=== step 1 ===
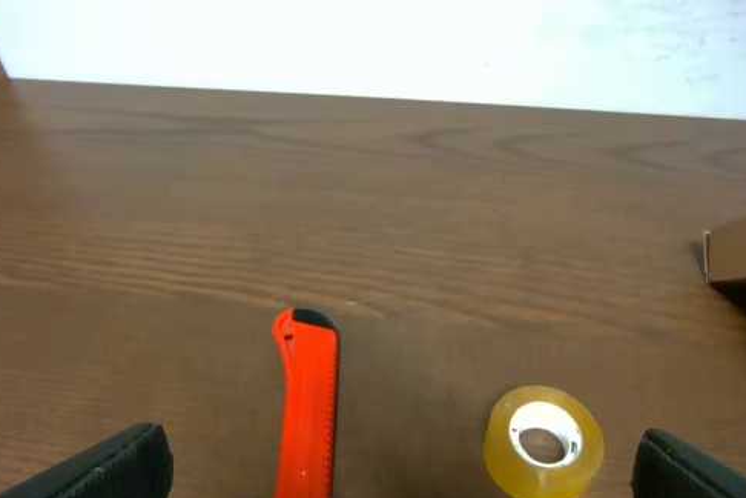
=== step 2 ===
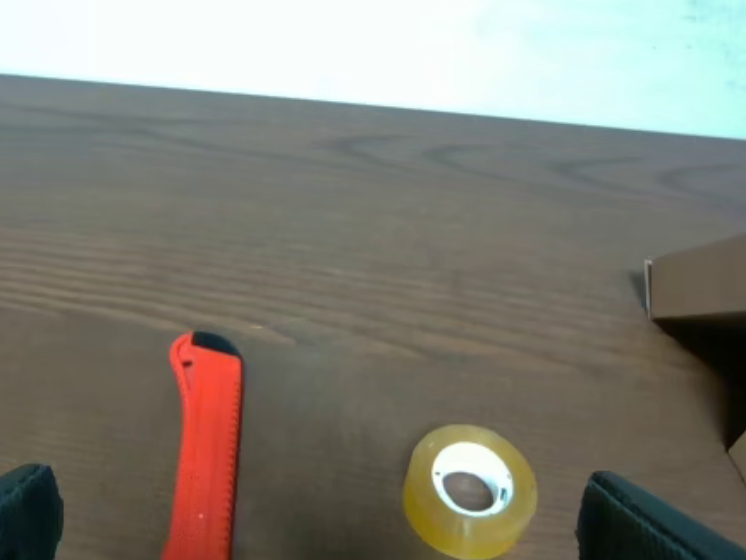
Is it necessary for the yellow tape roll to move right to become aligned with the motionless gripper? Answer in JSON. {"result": false}
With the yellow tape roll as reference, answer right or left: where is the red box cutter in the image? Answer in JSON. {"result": "left"}
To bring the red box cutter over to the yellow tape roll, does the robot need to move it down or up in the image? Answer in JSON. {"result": "down"}
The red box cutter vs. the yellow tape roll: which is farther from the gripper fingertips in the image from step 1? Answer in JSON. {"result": "red box cutter"}
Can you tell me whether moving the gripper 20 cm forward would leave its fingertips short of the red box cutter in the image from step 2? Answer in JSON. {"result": false}
